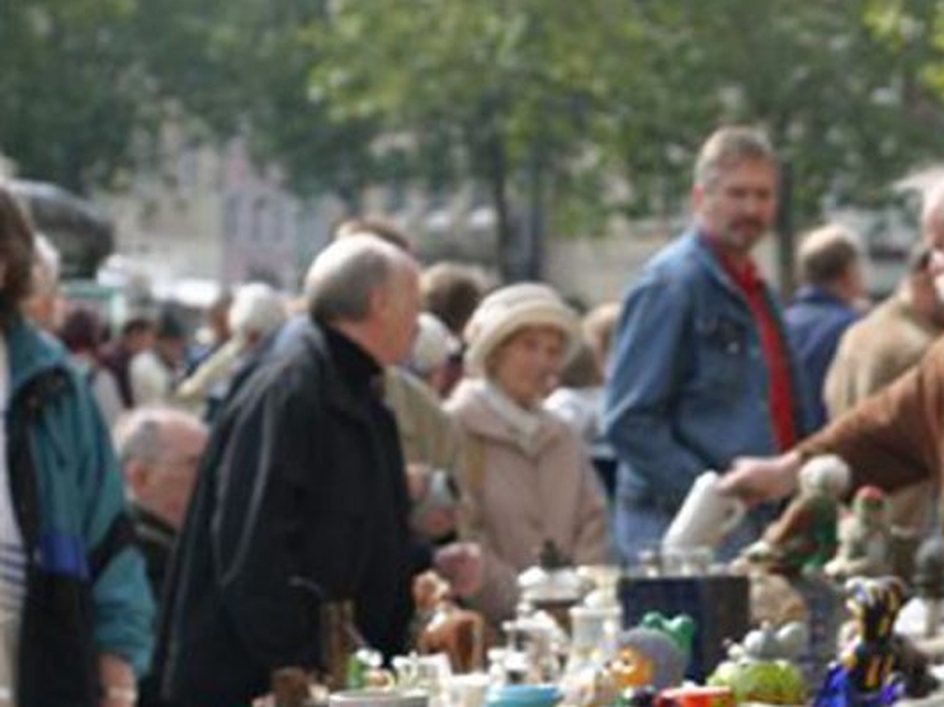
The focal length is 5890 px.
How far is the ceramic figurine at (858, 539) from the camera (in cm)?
1053.0
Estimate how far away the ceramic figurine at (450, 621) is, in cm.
933.9
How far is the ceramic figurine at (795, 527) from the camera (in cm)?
997.8
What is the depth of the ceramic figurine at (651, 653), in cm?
797.9
